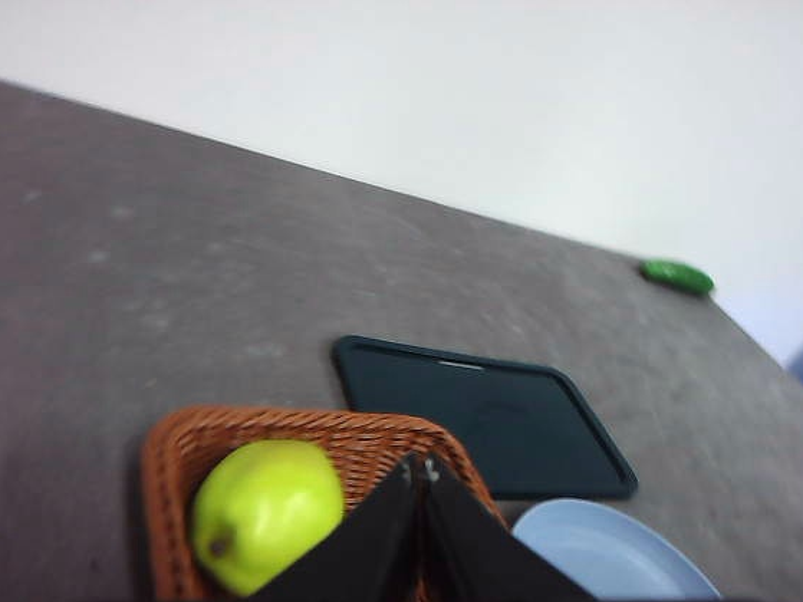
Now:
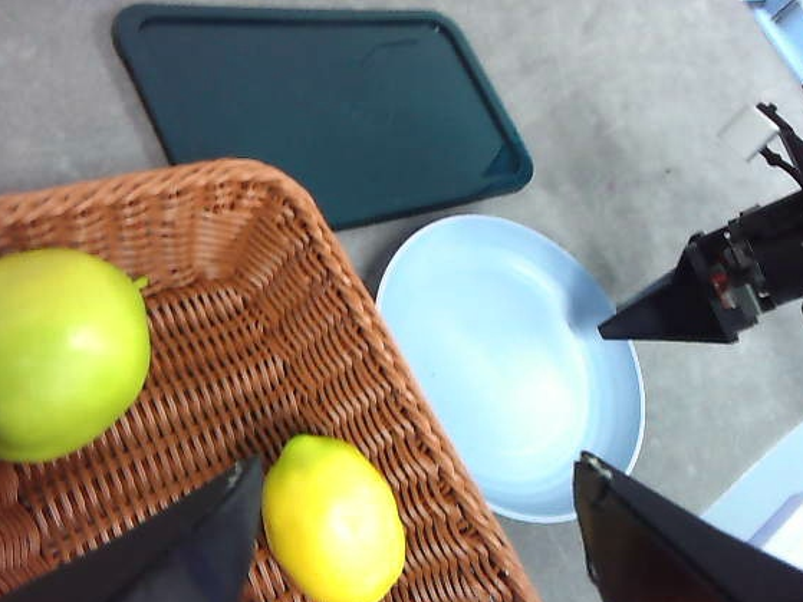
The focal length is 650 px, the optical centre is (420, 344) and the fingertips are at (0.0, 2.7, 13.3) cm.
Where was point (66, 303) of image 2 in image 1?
[298, 470]
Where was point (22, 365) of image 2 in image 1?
[267, 502]
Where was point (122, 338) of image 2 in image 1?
[327, 502]
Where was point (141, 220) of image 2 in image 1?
[343, 445]
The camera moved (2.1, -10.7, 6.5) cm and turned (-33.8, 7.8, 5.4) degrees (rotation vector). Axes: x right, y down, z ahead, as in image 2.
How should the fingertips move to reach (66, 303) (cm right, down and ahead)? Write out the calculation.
Match in image 1: (298, 470)
Lens distortion: small
With the camera's turn undone = (298, 470) rotated by (33.8, -7.8, -5.4) degrees = (185, 85)
Parallax in y = 85 − 303 = -218 px
Pixels from centre = 85 − 344 = -259 px
Depth = (focal length × move down − pixels from centre × move ahead) / parallax = (650 × (-10.7) − (-259) × 6.5) / (-218) = (-6955 − (-1683.5)) / (-218) = -5271.5 / (-218) = 24.2 cm
Right of the camera ≈ -13.0 cm
Down from the camera ≈ -1.5 cm
From the fingertips = (right, down, depth) − fingertips = (-13.0, -1.5, 24.2) − (0.0, 2.7, 13.3) = (-13.0, -4.2, 10.9) cm
Between the fingers? no
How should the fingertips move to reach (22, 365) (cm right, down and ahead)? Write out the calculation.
Match in image 1: (267, 502)
Lens distortion: small
With the camera's turn undone = (267, 502) rotated by (33.8, -7.8, -5.4) degrees = (159, 124)
Parallax in y = 124 − 365 = -241 px
Pixels from centre = 124 − 344 = -220 px
Depth = (focal length × move down − pixels from centre × move ahead) / parallax = (650 × (-10.7) − (-220) × 6.5) / (-241) = (-6955 − (-1430)) / (-241) = -5525 / (-241) = 22.9 cm
Right of the camera = (x − centre x) × depth / focal length = (22 − 420) × 22.9 / 650 = -14.0 cm
Down from the camera = (y − centre y) × depth / focal length = (365 − 344) × 22.9 / 650 = 0.7 cm
From the fingertips = (right, down, depth) − fingertips = (-14.0, 0.7, 22.9) − (0.0, 2.7, 13.3) = (-14.0, -2.0, 9.6) cm
Between the fingers? no
